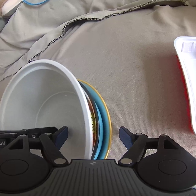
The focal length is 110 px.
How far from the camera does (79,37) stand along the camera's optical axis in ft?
1.098

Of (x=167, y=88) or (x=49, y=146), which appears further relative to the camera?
(x=167, y=88)

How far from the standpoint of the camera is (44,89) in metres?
0.130

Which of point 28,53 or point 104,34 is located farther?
point 28,53

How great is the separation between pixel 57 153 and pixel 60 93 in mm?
90

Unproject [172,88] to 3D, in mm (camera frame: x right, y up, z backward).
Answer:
(121, 16, -154)

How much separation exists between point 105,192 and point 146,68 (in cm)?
20.1

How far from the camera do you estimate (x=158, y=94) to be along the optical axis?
162mm

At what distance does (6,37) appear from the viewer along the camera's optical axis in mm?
430

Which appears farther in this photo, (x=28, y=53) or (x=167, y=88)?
(x=28, y=53)

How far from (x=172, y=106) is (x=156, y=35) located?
172mm

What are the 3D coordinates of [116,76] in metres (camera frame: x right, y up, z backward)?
(0.035, 0.040, -0.208)

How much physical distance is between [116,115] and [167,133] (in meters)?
0.088

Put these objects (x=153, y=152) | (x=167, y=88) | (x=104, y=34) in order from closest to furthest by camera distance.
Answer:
1. (x=153, y=152)
2. (x=167, y=88)
3. (x=104, y=34)

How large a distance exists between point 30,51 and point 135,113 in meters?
0.580

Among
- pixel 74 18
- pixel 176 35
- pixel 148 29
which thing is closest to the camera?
pixel 176 35

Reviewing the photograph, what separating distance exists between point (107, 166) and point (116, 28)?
33.4cm

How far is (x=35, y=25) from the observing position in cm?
42.1

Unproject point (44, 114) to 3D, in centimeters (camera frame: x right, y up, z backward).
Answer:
(-7.3, -2.3, -14.1)

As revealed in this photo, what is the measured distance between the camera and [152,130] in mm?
146

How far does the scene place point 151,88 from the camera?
0.170m

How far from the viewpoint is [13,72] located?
544 millimetres

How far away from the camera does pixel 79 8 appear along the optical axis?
14.61 inches
